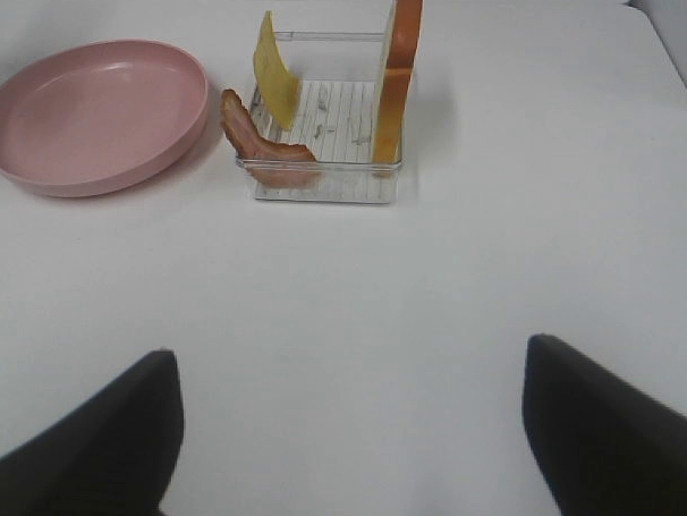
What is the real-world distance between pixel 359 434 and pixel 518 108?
35.3cm

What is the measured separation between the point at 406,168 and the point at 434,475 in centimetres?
26.0

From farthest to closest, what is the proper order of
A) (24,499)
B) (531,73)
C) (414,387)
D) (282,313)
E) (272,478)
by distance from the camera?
(531,73)
(282,313)
(414,387)
(272,478)
(24,499)

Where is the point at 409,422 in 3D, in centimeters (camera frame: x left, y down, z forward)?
(-4.1, 10.2, 35.9)

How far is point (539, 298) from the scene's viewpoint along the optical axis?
412 mm

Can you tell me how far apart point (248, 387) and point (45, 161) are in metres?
0.294

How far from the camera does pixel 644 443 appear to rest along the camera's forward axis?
8.0 cm

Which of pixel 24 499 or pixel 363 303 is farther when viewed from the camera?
pixel 363 303

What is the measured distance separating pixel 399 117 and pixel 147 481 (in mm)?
377

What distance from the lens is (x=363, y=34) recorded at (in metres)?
0.545

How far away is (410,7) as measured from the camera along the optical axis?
16.15 inches

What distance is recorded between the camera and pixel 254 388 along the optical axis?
0.377 meters

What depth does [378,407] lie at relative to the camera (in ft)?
1.201

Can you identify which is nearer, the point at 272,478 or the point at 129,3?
the point at 272,478

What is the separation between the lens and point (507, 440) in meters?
0.351

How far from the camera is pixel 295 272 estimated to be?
1.421 feet

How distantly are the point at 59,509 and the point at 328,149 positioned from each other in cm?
46.3

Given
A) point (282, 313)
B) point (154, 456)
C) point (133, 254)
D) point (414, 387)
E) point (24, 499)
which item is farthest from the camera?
point (133, 254)

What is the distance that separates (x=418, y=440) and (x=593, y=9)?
0.548m

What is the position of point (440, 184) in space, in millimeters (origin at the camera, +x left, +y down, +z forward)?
(-83, -63, 485)

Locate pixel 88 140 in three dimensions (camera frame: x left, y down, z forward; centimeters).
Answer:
(23.5, -10.9, 52.3)

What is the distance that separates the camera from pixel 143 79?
57.5 centimetres

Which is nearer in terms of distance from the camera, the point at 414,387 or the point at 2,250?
the point at 414,387
